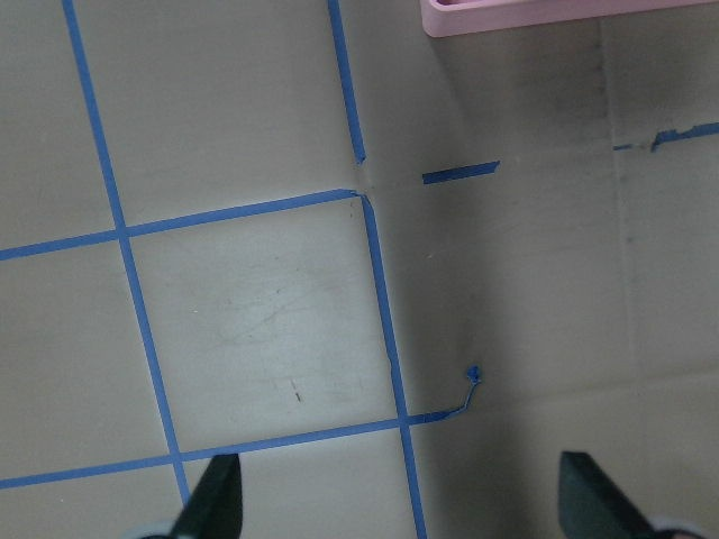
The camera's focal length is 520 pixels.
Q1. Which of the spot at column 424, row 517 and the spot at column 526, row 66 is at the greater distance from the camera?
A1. The spot at column 424, row 517.

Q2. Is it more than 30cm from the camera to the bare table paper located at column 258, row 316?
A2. Yes.

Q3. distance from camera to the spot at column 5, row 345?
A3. 52.6cm.

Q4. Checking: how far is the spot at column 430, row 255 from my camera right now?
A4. 50.8cm.

